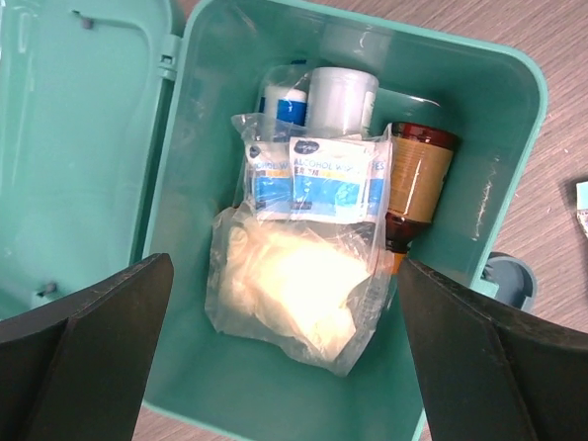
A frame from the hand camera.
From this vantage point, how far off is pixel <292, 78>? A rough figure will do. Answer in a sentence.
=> The estimated depth of pixel <292, 78> from the camera is 26 centimetres.
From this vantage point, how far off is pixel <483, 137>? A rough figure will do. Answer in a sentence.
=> The estimated depth of pixel <483, 137> from the camera is 21 centimetres.
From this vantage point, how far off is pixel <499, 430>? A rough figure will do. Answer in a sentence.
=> The estimated depth of pixel <499, 430> from the camera is 8 centimetres.
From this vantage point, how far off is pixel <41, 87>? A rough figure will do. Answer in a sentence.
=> The estimated depth of pixel <41, 87> from the camera is 24 centimetres.
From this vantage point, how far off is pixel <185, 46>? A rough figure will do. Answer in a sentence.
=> The estimated depth of pixel <185, 46> from the camera is 17 centimetres.
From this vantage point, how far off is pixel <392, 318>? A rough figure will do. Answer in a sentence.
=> The estimated depth of pixel <392, 318> from the camera is 28 centimetres.
